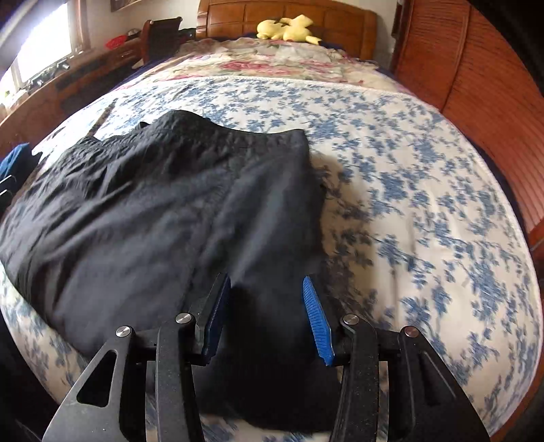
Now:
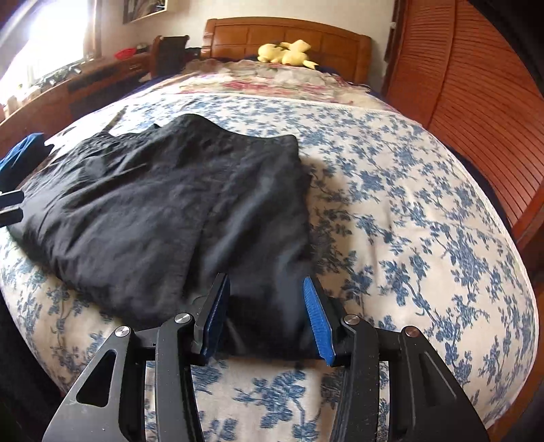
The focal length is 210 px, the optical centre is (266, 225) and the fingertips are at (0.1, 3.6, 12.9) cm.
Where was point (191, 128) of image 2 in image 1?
[178, 131]
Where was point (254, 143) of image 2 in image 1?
[255, 144]
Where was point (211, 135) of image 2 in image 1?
[204, 138]
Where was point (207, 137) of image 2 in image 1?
[200, 140]
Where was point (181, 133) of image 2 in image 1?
[167, 139]
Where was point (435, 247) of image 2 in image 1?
[458, 272]
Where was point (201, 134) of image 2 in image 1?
[192, 137]
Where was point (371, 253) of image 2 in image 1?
[392, 290]
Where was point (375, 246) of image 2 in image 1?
[397, 279]
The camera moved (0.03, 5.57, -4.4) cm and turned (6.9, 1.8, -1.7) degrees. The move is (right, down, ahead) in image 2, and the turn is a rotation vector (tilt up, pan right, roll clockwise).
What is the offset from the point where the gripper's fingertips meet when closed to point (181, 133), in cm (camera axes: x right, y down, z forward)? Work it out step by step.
In image 1: (167, 139)
Lens distortion: too large to triangulate
Depth by eye: about 27.4 cm
Right of the camera: about -12.7 cm
Down from the camera: about -13.8 cm
From the fingertips = (right, down, depth) - fingertips = (-12.7, -13.8, 27.4) - (0.1, 3.6, 12.9) = (-12.8, -17.4, 14.5) cm
Between the fingers? no
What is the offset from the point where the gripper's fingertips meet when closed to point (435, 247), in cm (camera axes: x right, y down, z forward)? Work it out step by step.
In image 1: (458, 272)
Lens distortion: too large to triangulate
Depth by eye: about 21.2 cm
Right of the camera: about 22.7 cm
Down from the camera: about 2.9 cm
From the fingertips = (right, down, depth) - fingertips = (22.7, 2.9, 21.2) - (0.1, 3.6, 12.9) = (22.6, -0.7, 8.3) cm
Between the fingers? no
